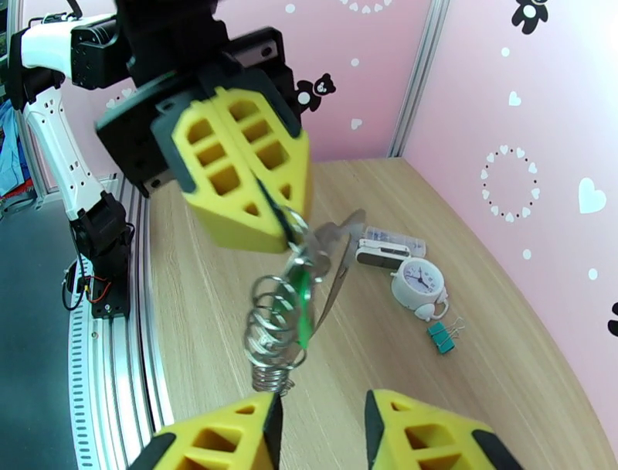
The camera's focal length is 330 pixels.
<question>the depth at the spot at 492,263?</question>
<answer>659 mm</answer>
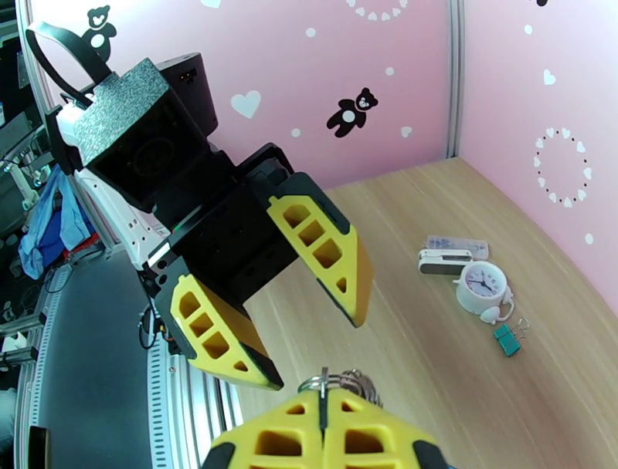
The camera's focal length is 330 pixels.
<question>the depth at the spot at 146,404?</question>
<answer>420 mm</answer>
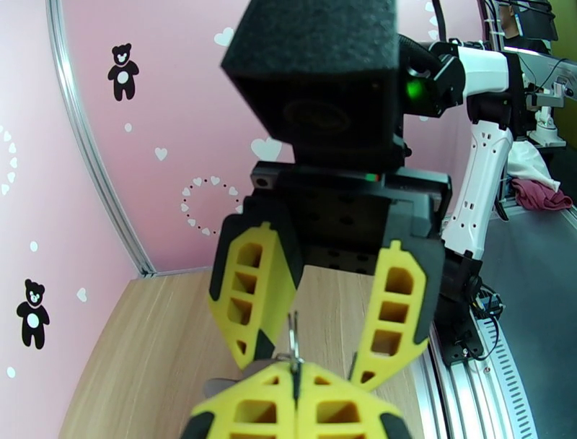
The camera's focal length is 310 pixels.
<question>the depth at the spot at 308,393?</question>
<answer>71 mm</answer>
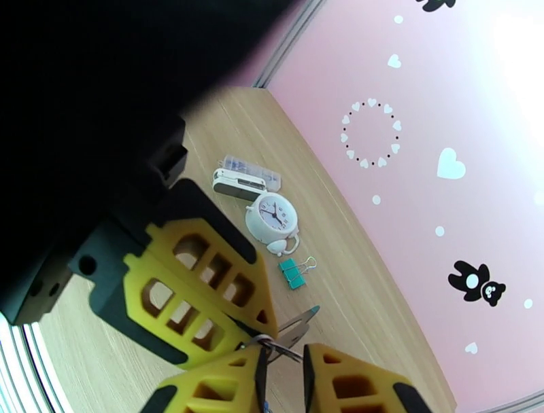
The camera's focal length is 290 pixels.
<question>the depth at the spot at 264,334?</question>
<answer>100 mm</answer>
